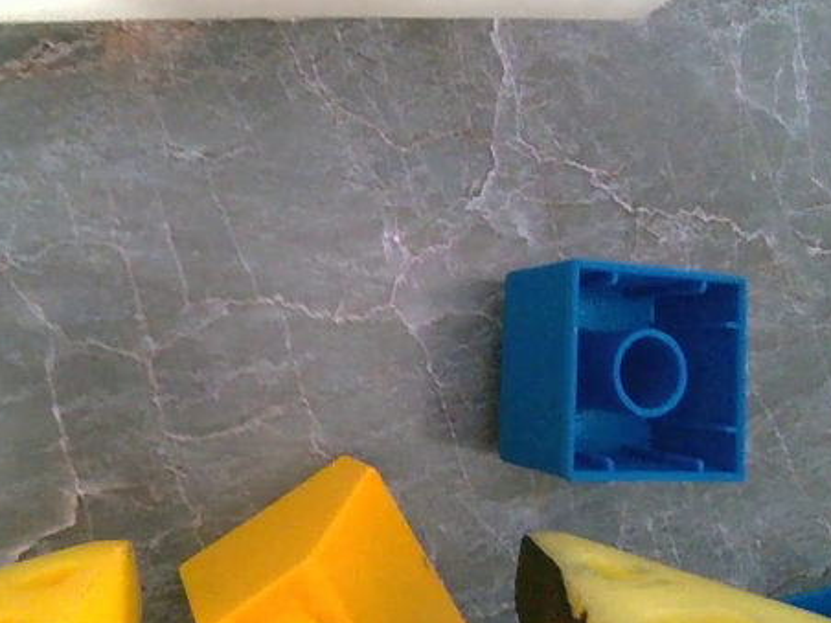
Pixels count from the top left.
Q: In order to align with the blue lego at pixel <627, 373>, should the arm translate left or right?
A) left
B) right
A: B) right
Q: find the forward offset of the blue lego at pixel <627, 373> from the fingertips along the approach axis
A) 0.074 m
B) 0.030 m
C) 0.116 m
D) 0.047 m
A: B) 0.030 m
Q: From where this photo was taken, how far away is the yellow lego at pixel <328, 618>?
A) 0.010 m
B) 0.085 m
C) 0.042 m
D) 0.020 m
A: B) 0.085 m
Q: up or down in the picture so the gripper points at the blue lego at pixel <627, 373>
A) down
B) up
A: B) up
